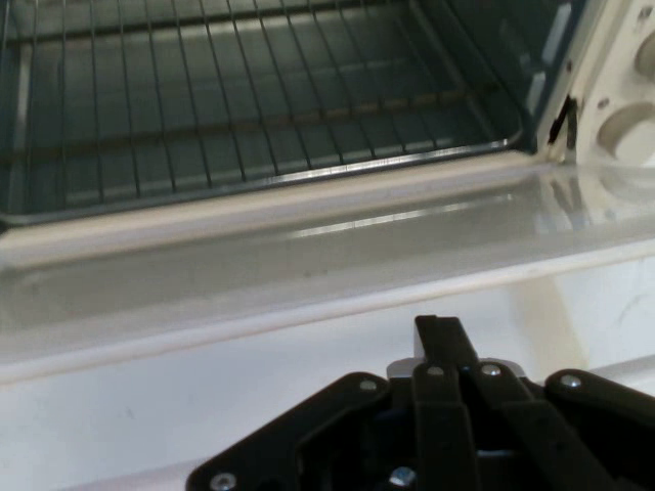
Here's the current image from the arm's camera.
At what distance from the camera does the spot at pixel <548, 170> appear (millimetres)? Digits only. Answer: 391
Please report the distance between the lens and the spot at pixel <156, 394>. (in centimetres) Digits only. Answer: 34.8
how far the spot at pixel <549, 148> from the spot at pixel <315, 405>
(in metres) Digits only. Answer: 0.301
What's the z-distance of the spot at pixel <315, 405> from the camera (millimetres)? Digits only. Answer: 126
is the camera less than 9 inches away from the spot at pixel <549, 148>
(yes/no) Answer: no
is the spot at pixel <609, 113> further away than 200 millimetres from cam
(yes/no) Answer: yes
